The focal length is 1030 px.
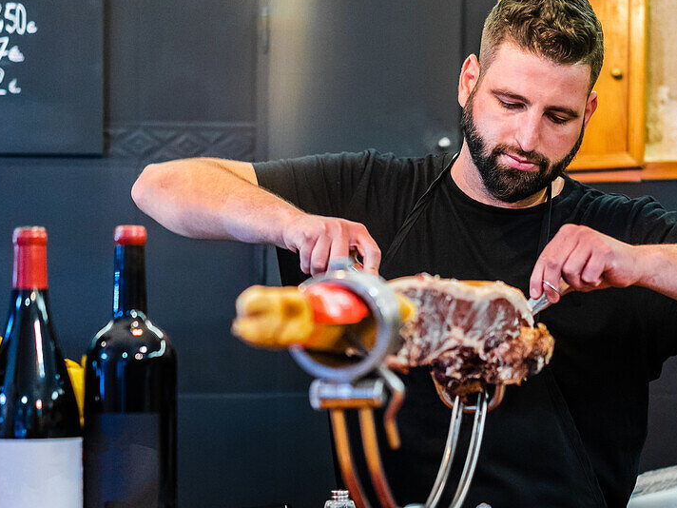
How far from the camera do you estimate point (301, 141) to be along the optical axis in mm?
2482

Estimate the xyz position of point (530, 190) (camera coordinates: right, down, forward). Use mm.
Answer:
(323, -107, 1733)

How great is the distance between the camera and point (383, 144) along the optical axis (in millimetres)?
2493

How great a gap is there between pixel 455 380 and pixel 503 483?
542mm

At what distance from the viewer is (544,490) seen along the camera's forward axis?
5.00ft

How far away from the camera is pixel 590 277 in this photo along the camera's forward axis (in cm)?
133

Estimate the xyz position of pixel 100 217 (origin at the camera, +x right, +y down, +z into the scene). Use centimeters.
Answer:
(-58, -9, 254)

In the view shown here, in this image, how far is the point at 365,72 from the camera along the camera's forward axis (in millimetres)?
2505

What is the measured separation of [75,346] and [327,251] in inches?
55.9

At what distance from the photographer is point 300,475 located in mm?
2522

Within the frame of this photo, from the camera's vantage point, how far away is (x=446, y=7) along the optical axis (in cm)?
252

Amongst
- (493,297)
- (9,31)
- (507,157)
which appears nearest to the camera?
(493,297)

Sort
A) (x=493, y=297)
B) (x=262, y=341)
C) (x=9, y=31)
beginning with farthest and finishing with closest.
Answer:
1. (x=9, y=31)
2. (x=493, y=297)
3. (x=262, y=341)

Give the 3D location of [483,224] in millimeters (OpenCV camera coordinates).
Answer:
(254, -52, 1801)

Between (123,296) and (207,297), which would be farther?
(207,297)

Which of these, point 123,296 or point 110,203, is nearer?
point 123,296

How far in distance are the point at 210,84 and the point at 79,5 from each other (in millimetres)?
359

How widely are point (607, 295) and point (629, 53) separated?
103 cm

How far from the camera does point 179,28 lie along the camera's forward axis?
2.53m

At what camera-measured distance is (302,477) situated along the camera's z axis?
252cm

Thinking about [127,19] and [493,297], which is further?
[127,19]

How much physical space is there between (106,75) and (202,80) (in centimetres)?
23

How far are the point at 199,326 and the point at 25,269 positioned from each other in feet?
4.92
